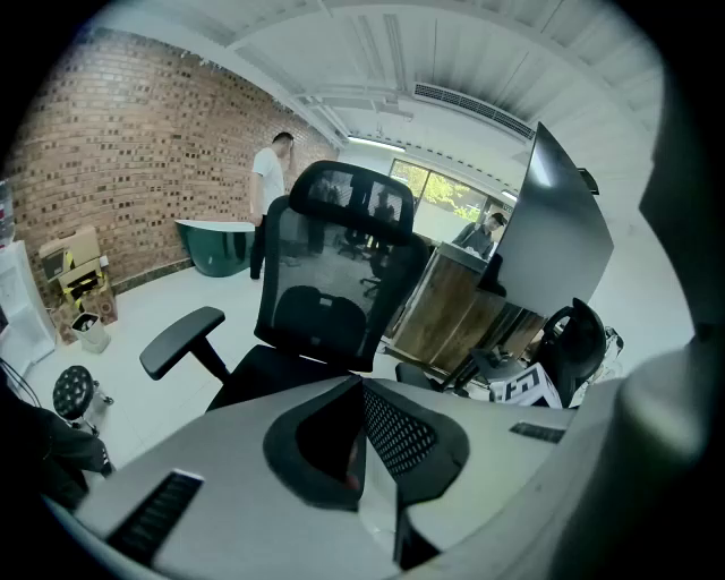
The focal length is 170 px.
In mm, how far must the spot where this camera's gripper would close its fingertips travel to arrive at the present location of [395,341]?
1480

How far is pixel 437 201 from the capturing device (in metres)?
3.063

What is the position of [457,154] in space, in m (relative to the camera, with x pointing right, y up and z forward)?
(1.788, 2.514, 2.558)

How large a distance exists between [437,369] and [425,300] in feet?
2.263

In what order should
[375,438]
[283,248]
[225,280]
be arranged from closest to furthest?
1. [375,438]
2. [283,248]
3. [225,280]

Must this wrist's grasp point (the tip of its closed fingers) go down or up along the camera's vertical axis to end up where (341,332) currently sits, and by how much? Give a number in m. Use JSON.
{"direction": "down", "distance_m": 0.108}

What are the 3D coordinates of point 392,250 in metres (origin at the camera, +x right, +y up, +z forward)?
(0.087, 0.105, 0.503)

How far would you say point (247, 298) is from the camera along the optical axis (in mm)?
1610

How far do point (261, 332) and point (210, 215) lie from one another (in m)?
2.157

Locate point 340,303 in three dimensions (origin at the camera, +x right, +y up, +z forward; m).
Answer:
(-0.076, -0.057, 0.552)

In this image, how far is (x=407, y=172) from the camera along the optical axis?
10.128 feet

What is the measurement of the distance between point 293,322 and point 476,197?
12.676 ft

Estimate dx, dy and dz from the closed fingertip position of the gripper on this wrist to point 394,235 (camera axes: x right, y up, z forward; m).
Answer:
(0.083, 0.201, 0.373)

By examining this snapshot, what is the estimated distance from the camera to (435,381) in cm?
130.1

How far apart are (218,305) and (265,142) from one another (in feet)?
7.688

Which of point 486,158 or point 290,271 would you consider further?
point 486,158

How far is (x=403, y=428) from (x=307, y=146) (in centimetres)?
375.3

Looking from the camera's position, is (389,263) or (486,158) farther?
(486,158)

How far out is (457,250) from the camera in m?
1.113

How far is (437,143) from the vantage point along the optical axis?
2513 millimetres

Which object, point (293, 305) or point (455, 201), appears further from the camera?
point (455, 201)

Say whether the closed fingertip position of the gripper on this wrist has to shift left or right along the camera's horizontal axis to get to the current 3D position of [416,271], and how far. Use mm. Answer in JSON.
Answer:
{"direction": "right", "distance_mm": 157}

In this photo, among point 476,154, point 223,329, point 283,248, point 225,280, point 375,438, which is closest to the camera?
point 375,438

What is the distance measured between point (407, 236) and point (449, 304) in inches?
37.99

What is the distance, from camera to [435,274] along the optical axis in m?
1.207

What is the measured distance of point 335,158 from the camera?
3355mm

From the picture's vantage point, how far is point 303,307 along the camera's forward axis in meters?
0.551
